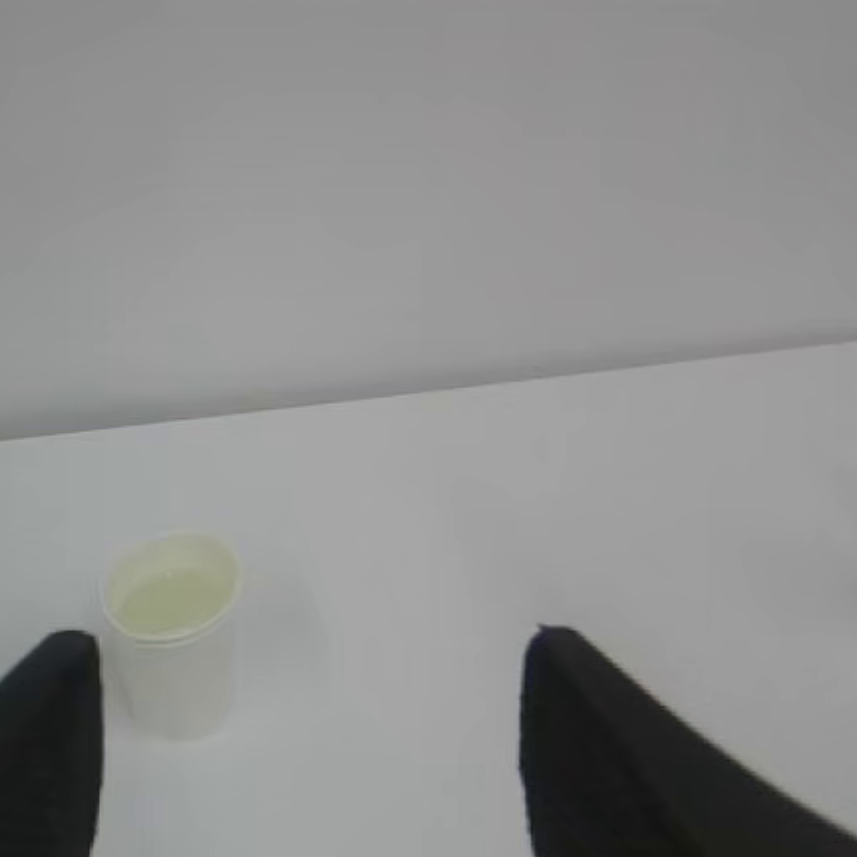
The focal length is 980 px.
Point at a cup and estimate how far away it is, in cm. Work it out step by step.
Pixel: (168, 595)
Endpoints: (171, 535), (171, 738)
Size in pixels = 738 − 535 = 203 px
Physical size ≈ 9.5 cm
Depth = focal length × physical size ÷ size in pixels = 980 × 9.5 ÷ 203 = 45.9 cm
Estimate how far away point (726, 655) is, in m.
0.51
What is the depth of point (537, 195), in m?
0.69
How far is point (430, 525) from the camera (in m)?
0.61
